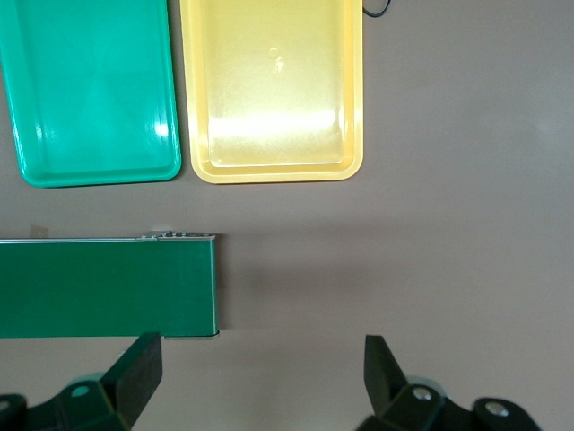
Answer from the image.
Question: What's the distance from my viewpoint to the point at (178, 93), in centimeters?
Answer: About 54.1 cm.

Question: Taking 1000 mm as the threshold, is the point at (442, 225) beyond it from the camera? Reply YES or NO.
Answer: NO

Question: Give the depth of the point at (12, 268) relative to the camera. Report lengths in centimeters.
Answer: Close to 51.0 cm.

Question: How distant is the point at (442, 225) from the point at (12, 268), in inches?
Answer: Roughly 26.5 in.

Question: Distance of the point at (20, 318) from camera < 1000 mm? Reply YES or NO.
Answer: YES

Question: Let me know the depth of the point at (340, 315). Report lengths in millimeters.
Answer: I'd say 596 mm.

